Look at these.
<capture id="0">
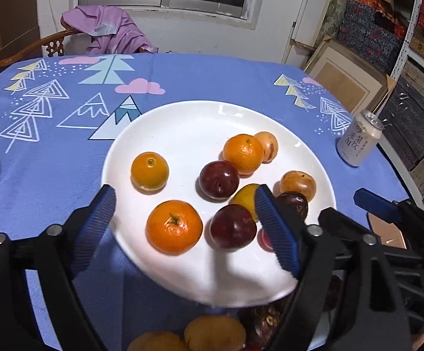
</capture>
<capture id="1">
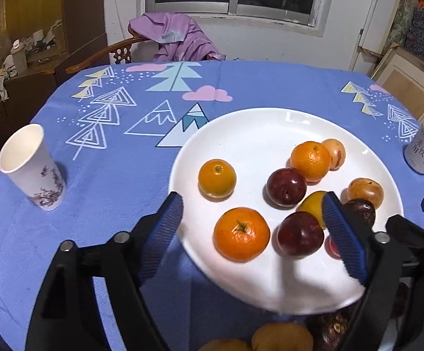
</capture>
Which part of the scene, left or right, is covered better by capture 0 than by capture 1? Right.
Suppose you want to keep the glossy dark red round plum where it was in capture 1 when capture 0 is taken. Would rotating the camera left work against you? No.
